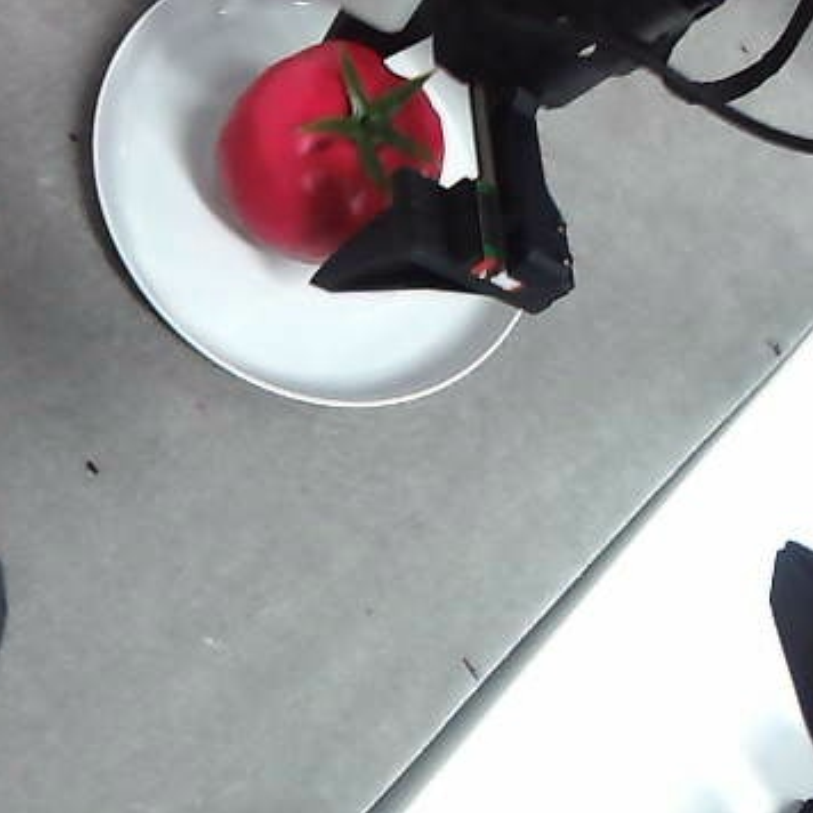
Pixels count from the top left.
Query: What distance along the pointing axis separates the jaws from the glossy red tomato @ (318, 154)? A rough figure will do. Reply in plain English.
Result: Along the gripper's pointing direction, the glossy red tomato @ (318, 154) lies ahead of the fingertips by 254 millimetres.
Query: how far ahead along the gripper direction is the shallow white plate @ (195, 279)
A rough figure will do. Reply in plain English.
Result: Along the tool axis, the shallow white plate @ (195, 279) sits beyond the tool tip by 264 millimetres.
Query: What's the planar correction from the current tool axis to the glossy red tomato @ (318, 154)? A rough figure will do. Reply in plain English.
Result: Depth aside, aligning with the glossy red tomato @ (318, 154) needs a move of 27 millimetres to the left and 1 millimetre up.
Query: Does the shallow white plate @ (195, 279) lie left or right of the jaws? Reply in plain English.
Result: The shallow white plate @ (195, 279) is positioned to the gripper's left.
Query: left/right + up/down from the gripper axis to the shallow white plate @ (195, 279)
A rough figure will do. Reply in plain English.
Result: To center the shallow white plate @ (195, 279) on the tool axis, the gripper moves 75 millimetres to the left and 49 millimetres down.
